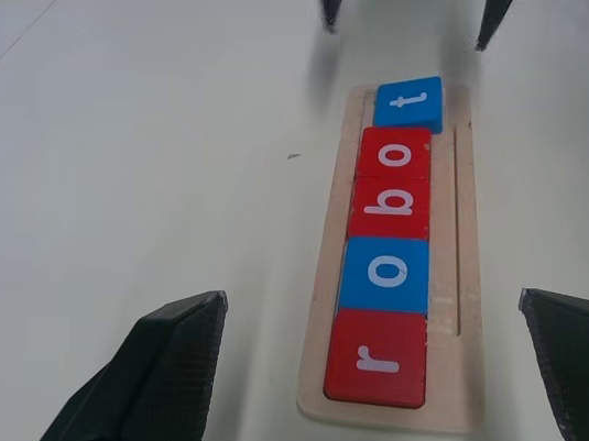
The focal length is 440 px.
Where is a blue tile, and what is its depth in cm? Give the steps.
Position in the image: (385, 272)
Edges: (343, 270), (428, 277)
Apparent size = sqrt((428 - 343)**2 + (277 - 270)**2) = 85 px
Physical size ~ 3.1 cm
Depth = focal length * physical size / apparent size = 440 * 3.1 / 85 = 16.0 cm
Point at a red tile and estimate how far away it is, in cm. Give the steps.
Position in the image: (375, 367)
Edges: (329, 355), (425, 361)
Apparent size = sqrt((425 - 329)**2 + (361 - 355)**2) = 96 px
Physical size ~ 3.1 cm
Depth = focal length * physical size / apparent size = 440 * 3.1 / 96 = 14.2 cm
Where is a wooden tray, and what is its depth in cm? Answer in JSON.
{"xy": [454, 407], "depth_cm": 13.6}
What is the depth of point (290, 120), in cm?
22.4
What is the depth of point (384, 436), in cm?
13.8
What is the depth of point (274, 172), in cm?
20.6
